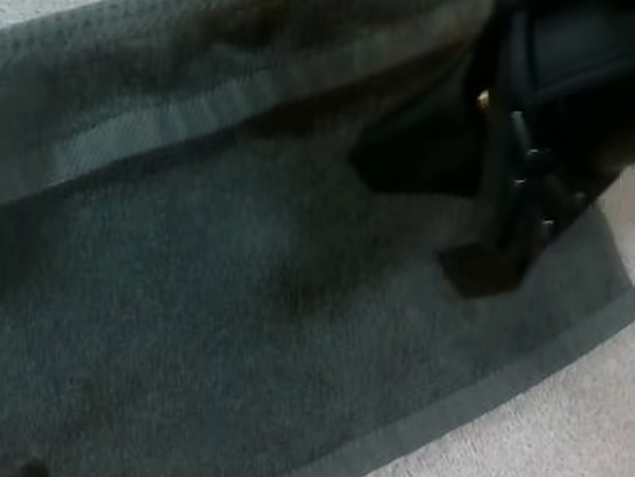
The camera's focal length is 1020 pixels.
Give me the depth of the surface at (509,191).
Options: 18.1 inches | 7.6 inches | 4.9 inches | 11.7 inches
11.7 inches
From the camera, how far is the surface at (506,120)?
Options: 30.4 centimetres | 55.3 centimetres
30.4 centimetres
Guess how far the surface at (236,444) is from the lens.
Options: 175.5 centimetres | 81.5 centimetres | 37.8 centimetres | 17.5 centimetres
37.8 centimetres
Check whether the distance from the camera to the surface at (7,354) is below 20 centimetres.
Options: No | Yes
No
